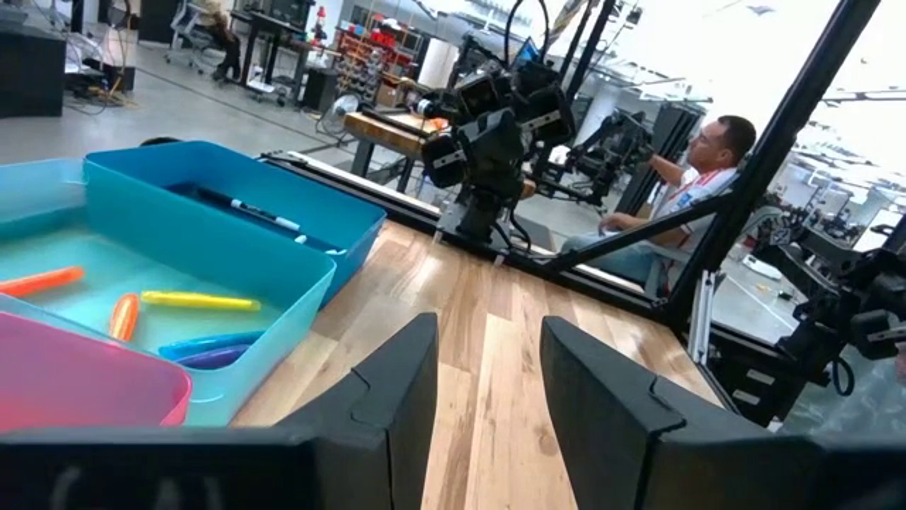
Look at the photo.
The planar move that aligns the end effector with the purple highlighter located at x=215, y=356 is 18.2 centimeters to the left and 12.0 centimeters down.
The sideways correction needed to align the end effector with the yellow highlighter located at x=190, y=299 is 22.7 centimeters to the left.
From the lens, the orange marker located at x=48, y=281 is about 33.2 centimeters away.
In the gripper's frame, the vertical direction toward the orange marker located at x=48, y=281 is down.
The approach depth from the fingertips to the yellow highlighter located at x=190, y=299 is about 23.9 centimeters.
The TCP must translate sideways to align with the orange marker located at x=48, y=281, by 31.0 centimeters to the left.
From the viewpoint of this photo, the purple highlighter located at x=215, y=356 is 32.4 centimeters away.
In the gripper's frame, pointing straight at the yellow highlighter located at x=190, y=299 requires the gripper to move down.
